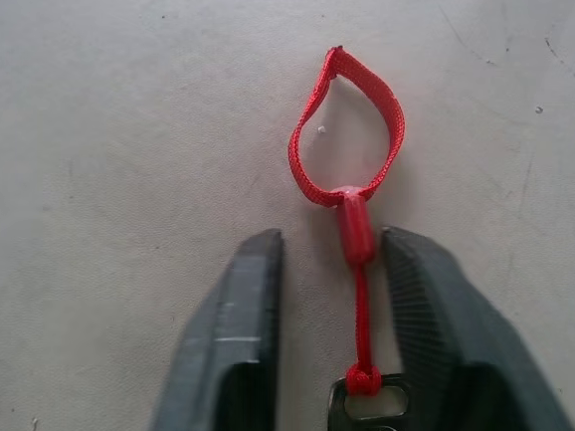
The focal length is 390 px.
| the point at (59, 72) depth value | 12 cm |
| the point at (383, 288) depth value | 10 cm |
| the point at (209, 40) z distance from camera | 12 cm |
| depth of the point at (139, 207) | 11 cm |
